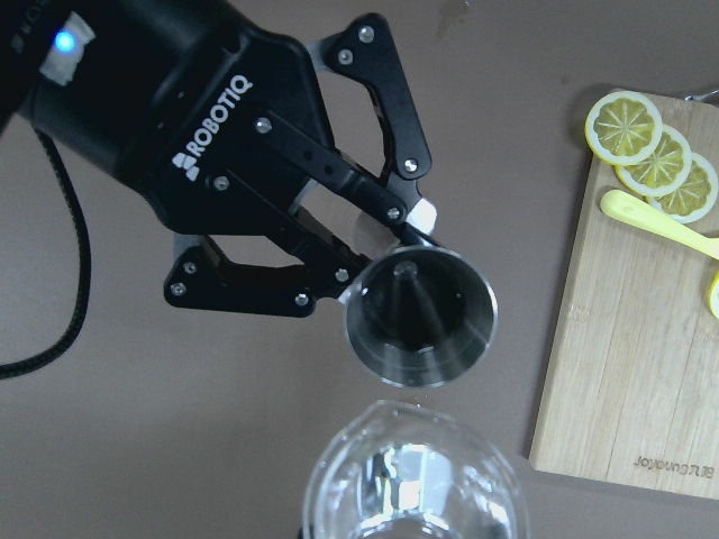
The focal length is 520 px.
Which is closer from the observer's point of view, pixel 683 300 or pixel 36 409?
pixel 683 300

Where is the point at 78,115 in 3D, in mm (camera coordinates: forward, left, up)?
(170, 92, 50)

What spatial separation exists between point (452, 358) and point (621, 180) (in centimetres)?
31.1

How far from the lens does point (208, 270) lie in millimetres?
208

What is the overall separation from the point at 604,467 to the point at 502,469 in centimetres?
8.7

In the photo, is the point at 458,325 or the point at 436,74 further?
the point at 436,74

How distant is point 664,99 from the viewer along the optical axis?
16.26 inches

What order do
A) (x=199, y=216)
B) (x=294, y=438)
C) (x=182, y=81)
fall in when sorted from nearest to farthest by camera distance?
(x=182, y=81) → (x=199, y=216) → (x=294, y=438)

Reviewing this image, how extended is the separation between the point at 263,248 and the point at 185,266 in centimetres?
24.9

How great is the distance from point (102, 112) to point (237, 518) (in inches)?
16.71

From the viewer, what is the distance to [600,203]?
0.421m

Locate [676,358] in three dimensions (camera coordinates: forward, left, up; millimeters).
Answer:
(438, -267, -77)

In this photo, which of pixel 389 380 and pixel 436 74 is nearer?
pixel 389 380

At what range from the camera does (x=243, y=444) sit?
47.5cm

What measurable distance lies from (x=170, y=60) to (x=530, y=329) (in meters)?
0.378

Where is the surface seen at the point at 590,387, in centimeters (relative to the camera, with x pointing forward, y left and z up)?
(44.4, -19.6, -10.3)

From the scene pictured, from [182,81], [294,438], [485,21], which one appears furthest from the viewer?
[294,438]

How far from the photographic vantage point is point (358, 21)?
0.186m

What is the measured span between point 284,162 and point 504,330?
0.320m

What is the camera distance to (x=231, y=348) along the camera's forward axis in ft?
1.524

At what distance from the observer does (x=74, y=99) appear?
166 millimetres

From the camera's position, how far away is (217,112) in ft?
0.604

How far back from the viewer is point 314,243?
8.08 inches
